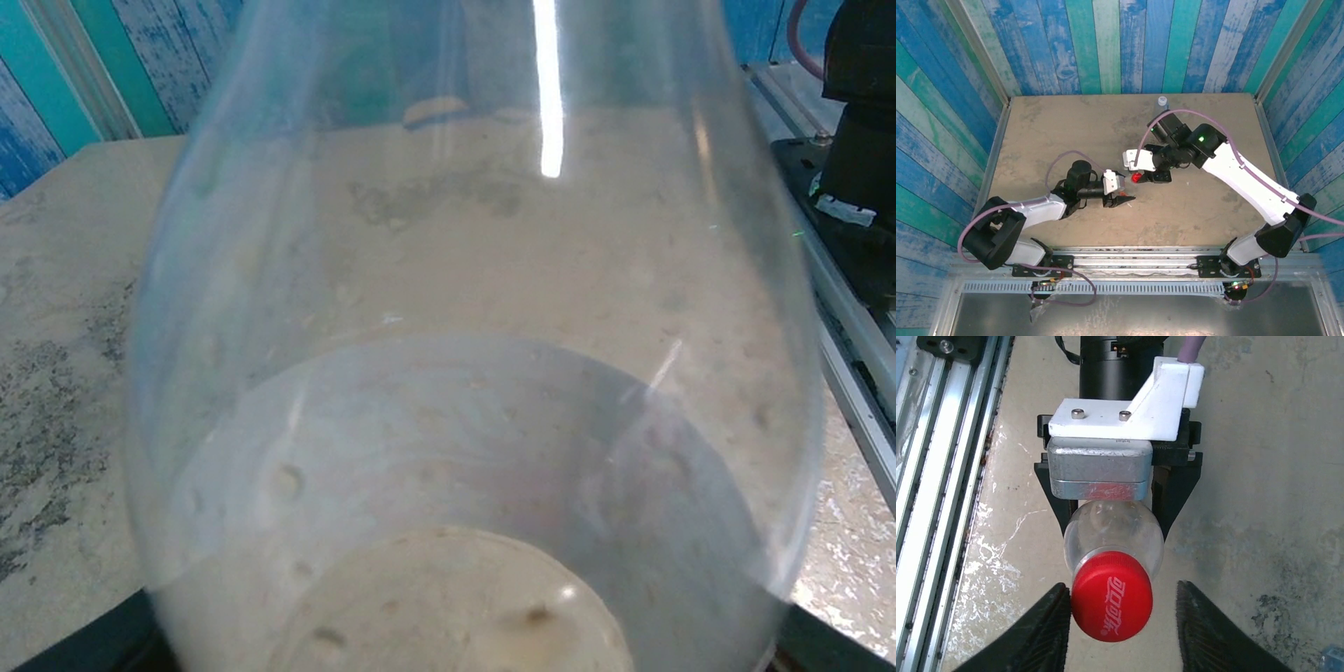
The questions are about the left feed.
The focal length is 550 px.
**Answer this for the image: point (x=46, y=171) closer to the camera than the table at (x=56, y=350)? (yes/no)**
No.

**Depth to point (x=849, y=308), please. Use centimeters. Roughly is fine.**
I'd estimate 30 cm.

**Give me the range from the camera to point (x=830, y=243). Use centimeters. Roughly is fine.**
Roughly 34 cm from the viewpoint.

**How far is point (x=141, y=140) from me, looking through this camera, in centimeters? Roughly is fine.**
It's 66 cm away.

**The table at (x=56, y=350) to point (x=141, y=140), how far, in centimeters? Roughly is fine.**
Around 40 cm.

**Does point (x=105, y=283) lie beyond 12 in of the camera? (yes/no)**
Yes.

